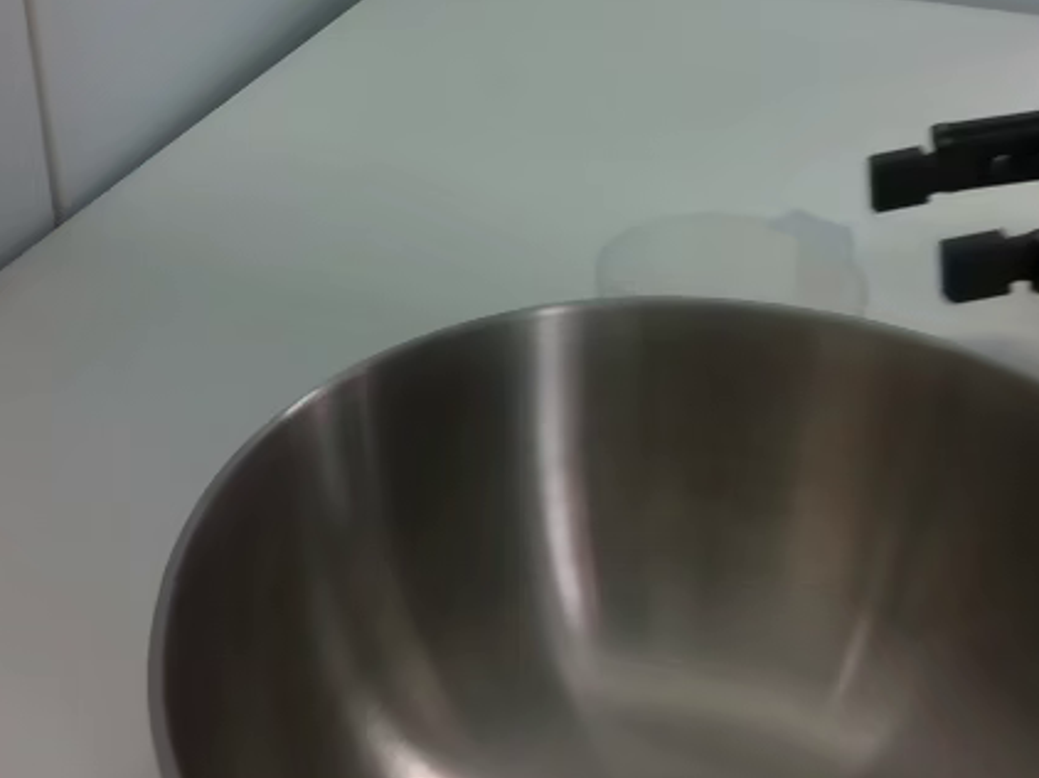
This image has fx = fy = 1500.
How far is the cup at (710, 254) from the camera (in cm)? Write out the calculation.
True size ≈ 9.1 cm
Edges: (608, 246), (863, 266)
Size in pixels = sqrt((863 - 608)^2 + (266 - 246)^2) = 256 px
Depth = focal length * true size / size in pixels = 1500 * 9.1 / 256 = 53.3 cm
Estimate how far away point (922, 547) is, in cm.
35.1
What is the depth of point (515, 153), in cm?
64.0
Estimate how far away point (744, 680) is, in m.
0.370
